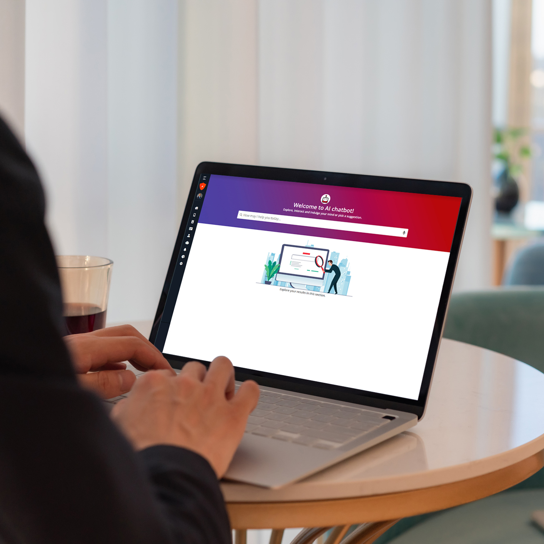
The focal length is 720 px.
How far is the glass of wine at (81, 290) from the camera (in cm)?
91.1
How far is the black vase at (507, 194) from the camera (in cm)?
289.1
